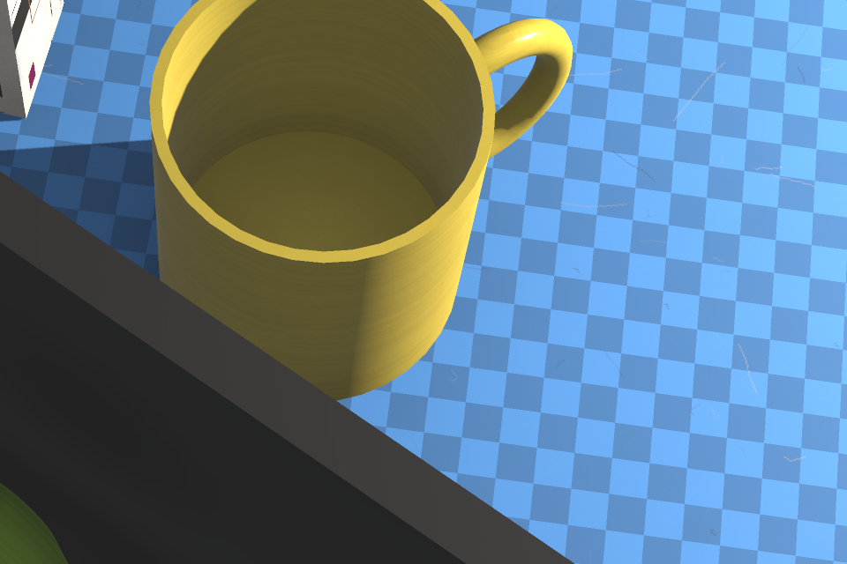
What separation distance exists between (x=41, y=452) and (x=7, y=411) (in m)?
0.018

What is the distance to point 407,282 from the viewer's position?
0.585m

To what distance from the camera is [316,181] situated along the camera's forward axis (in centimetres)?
66.8

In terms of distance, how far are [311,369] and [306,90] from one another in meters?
0.083

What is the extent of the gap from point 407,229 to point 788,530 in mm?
137

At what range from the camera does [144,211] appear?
2.180ft

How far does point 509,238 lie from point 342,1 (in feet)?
0.327

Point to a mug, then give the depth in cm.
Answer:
(333, 170), 67.0 cm

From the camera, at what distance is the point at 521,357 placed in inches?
25.82

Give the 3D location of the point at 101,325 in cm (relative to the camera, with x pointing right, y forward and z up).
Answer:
(-6.6, 47.5, -0.9)

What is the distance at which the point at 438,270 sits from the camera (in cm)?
59.7

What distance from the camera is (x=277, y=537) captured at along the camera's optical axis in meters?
0.520

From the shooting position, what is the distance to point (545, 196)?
2.221 feet

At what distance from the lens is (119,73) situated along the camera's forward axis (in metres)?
0.682

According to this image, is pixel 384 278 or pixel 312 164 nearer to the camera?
pixel 384 278

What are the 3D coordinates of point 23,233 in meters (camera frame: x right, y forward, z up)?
(-0.082, 0.474, 0.010)

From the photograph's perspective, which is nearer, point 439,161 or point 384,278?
point 384,278

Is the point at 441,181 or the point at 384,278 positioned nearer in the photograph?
the point at 384,278
